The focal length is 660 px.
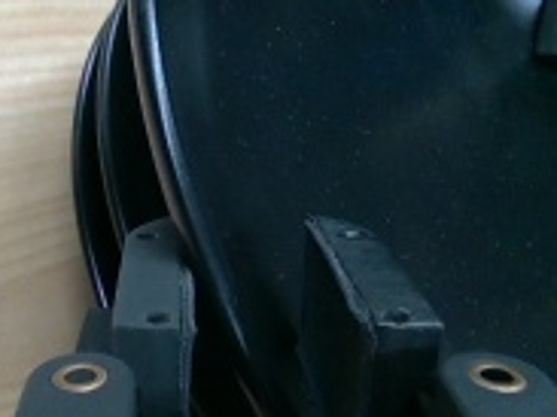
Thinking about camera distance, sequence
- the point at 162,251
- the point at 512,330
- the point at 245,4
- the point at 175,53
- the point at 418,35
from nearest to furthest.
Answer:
the point at 162,251, the point at 175,53, the point at 245,4, the point at 512,330, the point at 418,35

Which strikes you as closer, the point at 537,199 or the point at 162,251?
the point at 162,251

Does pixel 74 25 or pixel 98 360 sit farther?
pixel 74 25

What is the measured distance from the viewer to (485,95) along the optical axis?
0.210 m

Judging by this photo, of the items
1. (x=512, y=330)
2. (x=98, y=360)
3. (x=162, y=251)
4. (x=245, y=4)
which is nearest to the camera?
(x=98, y=360)

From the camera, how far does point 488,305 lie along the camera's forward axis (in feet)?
0.572

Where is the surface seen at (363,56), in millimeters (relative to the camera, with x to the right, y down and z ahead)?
(22, -40, 183)

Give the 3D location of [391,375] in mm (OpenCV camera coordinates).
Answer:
(13, 19, 77)

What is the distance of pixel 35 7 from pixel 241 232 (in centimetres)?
11.6

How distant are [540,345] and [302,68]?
94mm

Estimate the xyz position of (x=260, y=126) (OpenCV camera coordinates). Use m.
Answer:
(-0.004, -0.017, 0.139)

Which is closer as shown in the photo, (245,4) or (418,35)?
(245,4)

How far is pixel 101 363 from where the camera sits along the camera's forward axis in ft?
0.227

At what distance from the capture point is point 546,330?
183mm

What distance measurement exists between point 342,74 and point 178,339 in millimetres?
115

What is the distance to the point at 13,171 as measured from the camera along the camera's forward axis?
15.7cm

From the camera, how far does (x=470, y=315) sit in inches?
6.65

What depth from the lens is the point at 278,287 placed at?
0.115 meters

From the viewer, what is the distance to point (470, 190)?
0.189 metres

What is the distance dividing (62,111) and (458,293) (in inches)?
4.47

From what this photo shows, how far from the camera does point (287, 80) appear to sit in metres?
0.157
